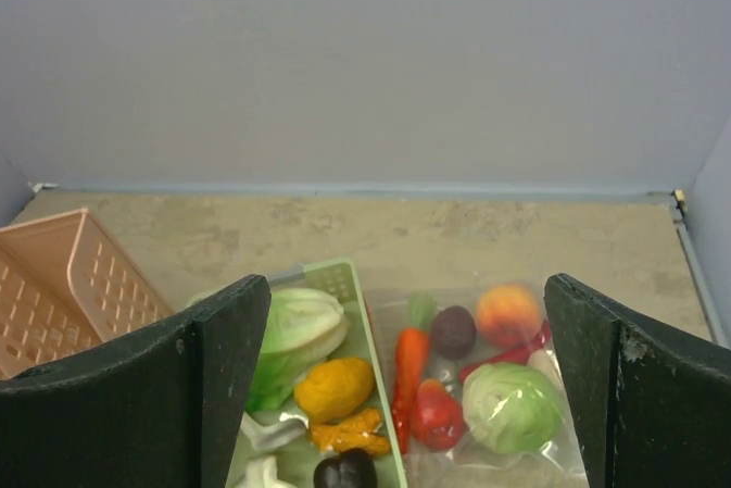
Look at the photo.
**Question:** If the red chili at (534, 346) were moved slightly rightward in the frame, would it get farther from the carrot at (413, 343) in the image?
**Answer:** Yes

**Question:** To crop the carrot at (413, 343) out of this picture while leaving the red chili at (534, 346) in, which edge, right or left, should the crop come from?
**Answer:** Left

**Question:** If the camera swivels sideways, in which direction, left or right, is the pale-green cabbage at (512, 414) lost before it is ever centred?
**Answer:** Left

